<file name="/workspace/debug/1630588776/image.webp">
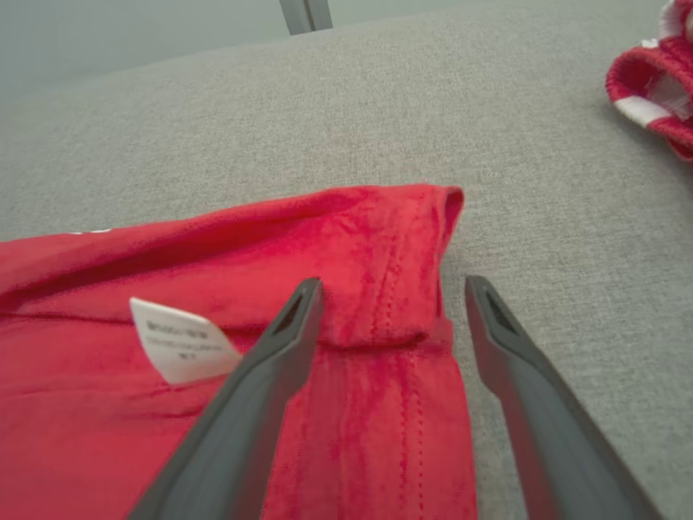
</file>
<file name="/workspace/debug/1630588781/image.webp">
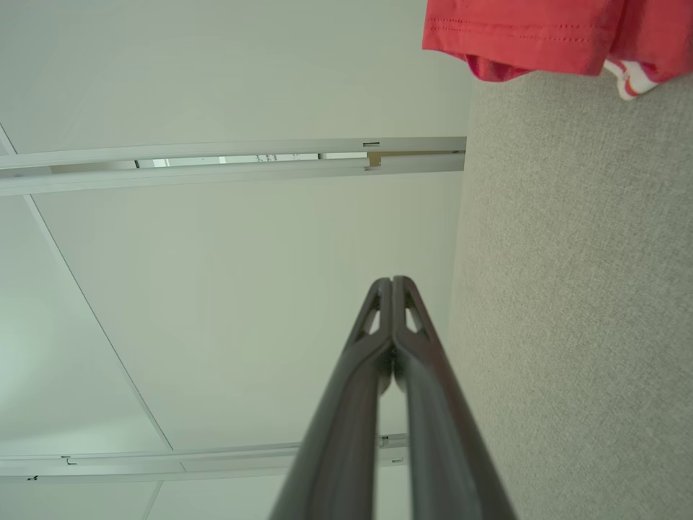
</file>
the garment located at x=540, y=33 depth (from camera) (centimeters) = 14.2
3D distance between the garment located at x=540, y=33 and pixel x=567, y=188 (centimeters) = 10.4
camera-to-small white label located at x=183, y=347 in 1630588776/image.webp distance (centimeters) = 10.1
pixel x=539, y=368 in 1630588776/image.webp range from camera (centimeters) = 7.0
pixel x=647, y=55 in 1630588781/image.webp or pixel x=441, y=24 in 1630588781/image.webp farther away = pixel x=441, y=24 in 1630588781/image.webp
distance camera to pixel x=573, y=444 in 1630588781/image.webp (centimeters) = 22.6
